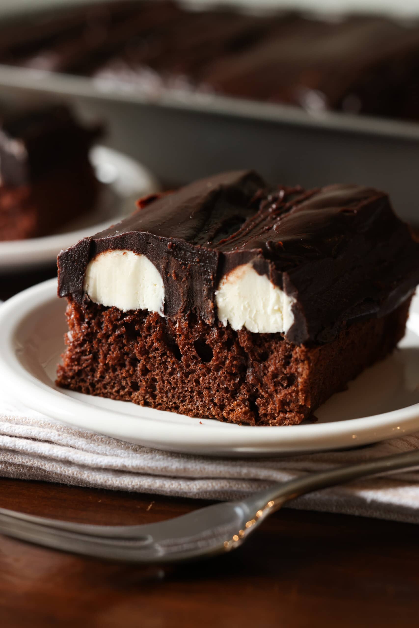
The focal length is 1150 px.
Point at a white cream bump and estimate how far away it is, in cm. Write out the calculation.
Position in the image: (124, 281)
Edge pixels: (86, 268), (164, 294)
Size in the image = sqrt((164 - 86)^2 + (294 - 268)^2) = 82 px
Real size ≈ 2.1 cm
Distance from the camera = focal length * real size / size in the image = 1150 * 2.1 / 82 = 29.5 cm
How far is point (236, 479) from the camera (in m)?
0.27
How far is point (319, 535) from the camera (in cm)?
25.8
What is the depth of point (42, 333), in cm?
32.4
